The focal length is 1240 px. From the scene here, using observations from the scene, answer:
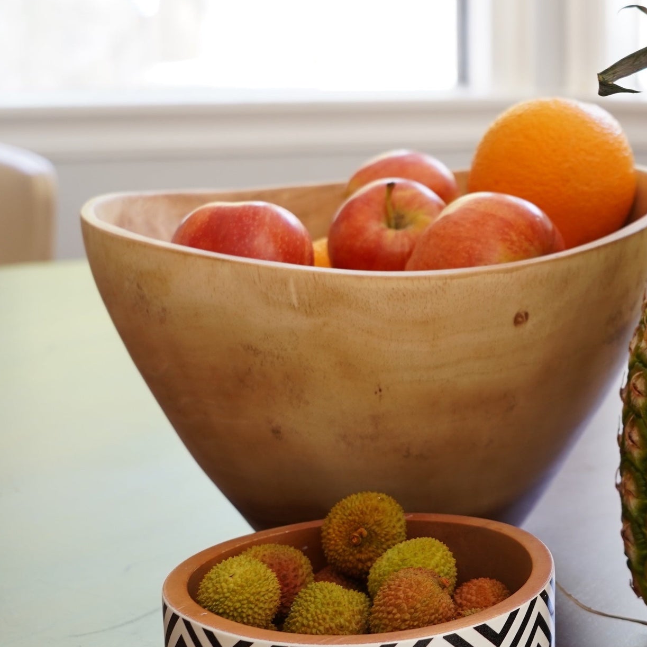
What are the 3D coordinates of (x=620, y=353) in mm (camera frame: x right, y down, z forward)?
(171, 17, 705)

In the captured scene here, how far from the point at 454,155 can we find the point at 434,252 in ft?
7.83

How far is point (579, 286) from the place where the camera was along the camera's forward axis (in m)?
0.65

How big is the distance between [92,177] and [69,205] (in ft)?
0.27

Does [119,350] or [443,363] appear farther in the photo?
[119,350]

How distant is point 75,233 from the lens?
9.49 ft

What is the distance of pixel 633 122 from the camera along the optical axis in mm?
2931

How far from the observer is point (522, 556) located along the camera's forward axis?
1.82 ft

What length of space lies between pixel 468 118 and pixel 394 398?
248cm

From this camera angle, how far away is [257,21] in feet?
10.0

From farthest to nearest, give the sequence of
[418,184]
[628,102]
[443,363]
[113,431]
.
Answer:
[628,102], [113,431], [418,184], [443,363]

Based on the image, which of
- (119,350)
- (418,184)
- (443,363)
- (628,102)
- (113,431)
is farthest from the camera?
(628,102)

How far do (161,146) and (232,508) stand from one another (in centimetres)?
217

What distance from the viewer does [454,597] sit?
53 centimetres

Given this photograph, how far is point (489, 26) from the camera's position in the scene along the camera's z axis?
3071mm

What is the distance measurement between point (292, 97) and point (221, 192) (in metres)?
2.14

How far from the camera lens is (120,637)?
2.11ft

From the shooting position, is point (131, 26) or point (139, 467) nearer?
point (139, 467)

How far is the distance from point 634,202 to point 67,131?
7.29ft

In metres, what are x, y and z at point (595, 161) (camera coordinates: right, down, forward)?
(0.18, -0.11, 0.80)

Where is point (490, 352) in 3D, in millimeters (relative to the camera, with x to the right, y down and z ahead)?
(85, 15, 631)

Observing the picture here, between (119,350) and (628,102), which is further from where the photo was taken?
(628,102)

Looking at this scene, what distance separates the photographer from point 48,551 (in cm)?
76
